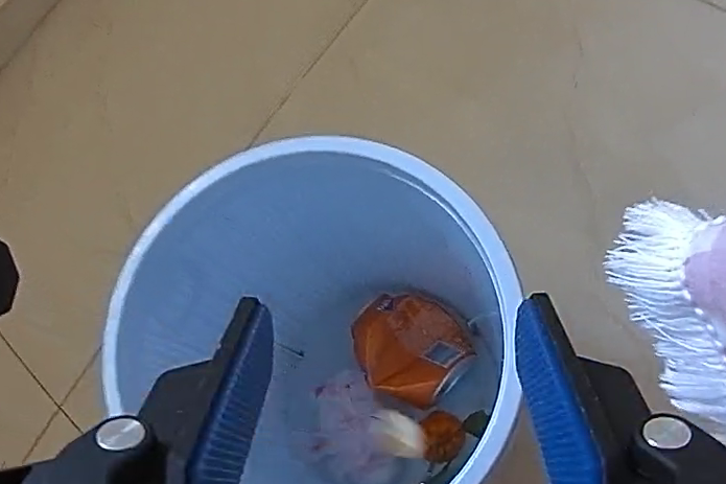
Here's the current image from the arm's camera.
Query: Quick check: width of the crushed orange soda can @ 416,346, in centimeters? Number only.
Result: 9.4
Query: Say the depth of the crushed orange soda can @ 416,346. Measure in centimeters. Number only.
Result: 48.9
Query: What's the range from the camera to the blue bucket @ 305,224, in centimeters? Number only.
Result: 43.6
